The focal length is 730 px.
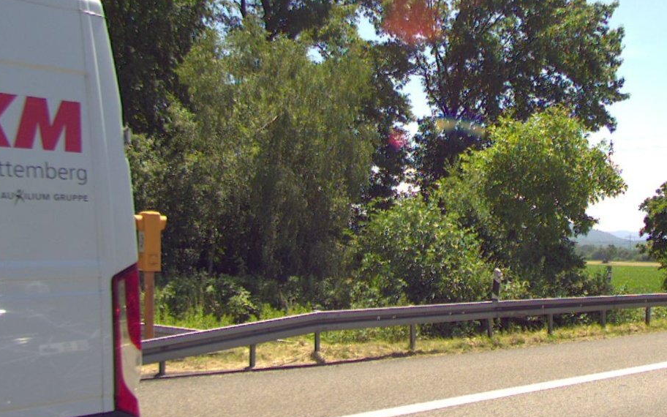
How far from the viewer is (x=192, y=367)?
1007 centimetres

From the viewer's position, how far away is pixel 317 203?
98.3ft

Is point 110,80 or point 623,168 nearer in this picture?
point 110,80

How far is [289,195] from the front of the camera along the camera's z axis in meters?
28.1

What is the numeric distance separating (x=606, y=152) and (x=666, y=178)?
6.74 metres

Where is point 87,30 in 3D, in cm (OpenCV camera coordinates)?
(-106, -73, 326)

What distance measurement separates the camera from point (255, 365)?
33.7 feet

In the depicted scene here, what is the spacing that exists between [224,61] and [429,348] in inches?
357

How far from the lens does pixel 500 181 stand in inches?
824

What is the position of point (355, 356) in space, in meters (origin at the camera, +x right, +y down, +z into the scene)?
(0.34, 2.21, 11.14)

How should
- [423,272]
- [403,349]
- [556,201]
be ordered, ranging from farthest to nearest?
[556,201]
[423,272]
[403,349]

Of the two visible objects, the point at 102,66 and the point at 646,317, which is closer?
the point at 102,66

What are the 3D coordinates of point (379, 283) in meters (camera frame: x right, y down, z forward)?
(1.06, 1.62, 16.18)

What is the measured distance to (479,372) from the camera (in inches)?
371

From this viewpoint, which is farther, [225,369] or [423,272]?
[423,272]

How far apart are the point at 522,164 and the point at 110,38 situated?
58.8 feet

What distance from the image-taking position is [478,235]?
1840cm

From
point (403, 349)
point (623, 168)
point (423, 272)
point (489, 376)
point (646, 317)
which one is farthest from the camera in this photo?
point (623, 168)

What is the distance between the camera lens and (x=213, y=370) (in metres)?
9.79

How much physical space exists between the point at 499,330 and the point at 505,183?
6.76 meters

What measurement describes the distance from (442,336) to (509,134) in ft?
29.9

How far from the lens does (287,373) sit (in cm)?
967

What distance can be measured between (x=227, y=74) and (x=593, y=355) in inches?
368
